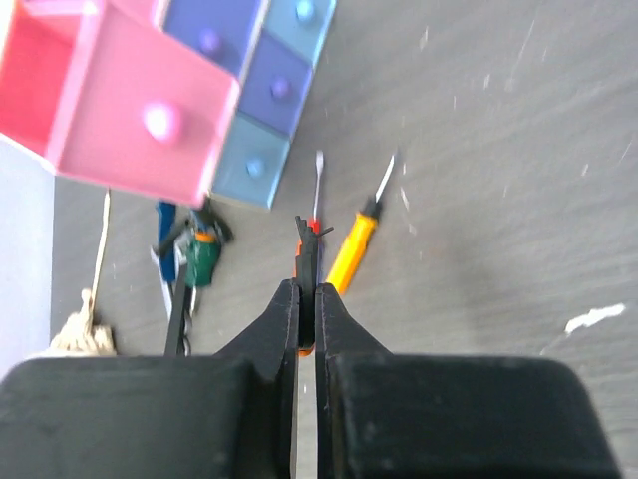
- Work out how far the pink drawer at (130, 69) is from the camera's viewpoint. Use millimeters. No need to be exact. Answer in a sentence.
- It's about 168 mm away.
- From the pink knob at (162, 117), how far is the pink drawer at (130, 69) in millimeters? No need to be exact. Answer in a sentence.
- They're about 23 mm apart.
- From this photo, how wide is the pink knob at (162, 117) in millimeters? No need to be exact. Tell me briefly.
- 17 mm or so.
